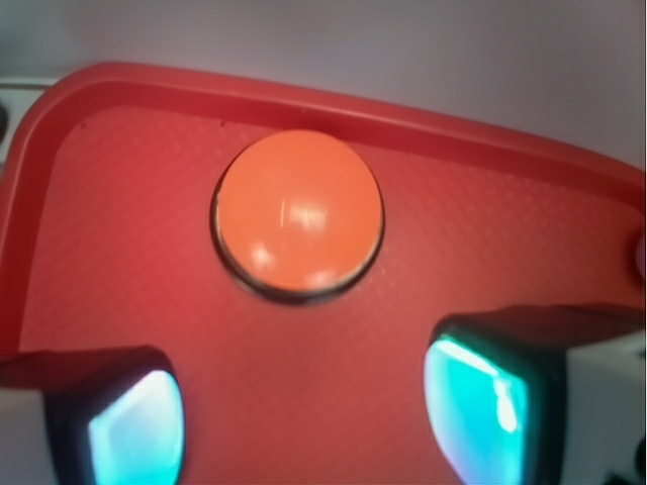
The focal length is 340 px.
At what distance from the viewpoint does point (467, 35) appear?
0.454 feet

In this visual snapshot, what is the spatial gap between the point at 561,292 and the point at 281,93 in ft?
0.617

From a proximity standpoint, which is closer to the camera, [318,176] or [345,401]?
[318,176]

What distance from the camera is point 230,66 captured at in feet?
0.558

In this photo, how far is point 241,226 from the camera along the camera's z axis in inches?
5.53

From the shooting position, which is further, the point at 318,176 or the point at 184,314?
the point at 184,314

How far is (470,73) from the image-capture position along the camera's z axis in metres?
0.154

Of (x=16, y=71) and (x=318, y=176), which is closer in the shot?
(x=318, y=176)

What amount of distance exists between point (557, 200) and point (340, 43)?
0.149 meters

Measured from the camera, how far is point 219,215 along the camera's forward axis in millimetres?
142

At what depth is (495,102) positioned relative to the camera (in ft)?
0.542

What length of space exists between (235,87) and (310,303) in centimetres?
11.8

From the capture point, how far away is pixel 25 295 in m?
0.165

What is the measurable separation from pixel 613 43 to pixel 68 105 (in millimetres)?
262

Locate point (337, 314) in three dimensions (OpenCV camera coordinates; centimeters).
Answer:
(1.5, 3.5, 17.1)

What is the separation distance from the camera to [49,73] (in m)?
0.184

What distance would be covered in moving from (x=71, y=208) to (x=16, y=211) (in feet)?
0.086

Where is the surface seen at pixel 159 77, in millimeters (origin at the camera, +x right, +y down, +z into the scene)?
(-77, -88, 168)

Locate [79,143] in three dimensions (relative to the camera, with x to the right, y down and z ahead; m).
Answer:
(-0.124, -0.056, 0.174)

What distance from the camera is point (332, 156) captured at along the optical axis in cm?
14.6

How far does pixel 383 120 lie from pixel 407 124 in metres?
0.013
